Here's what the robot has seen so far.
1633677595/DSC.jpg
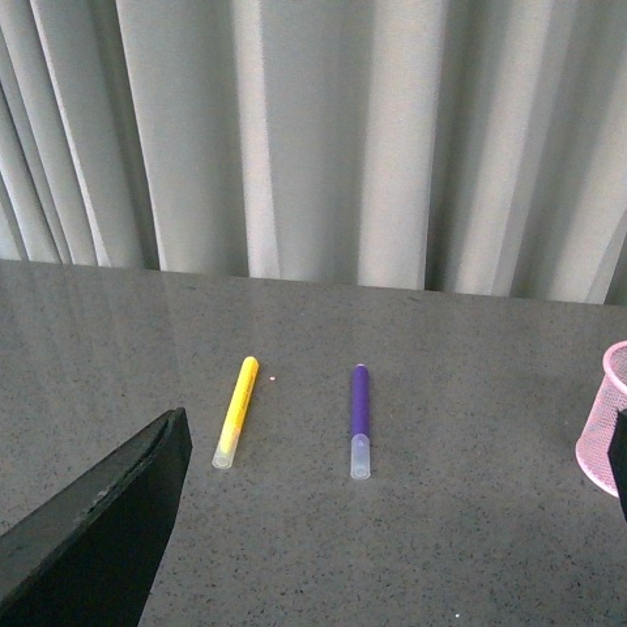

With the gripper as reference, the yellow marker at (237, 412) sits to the left.
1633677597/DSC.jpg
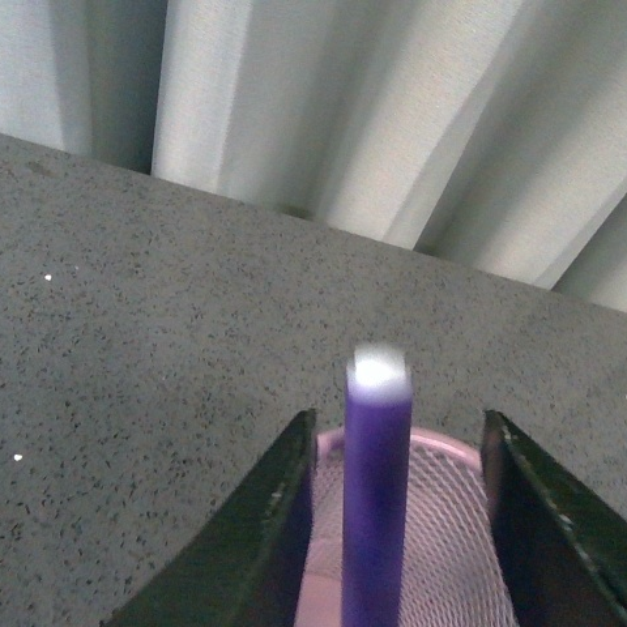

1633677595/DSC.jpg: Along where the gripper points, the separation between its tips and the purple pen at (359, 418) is 10.7 in.
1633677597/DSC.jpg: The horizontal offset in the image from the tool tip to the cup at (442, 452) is 0.6 in to the right.
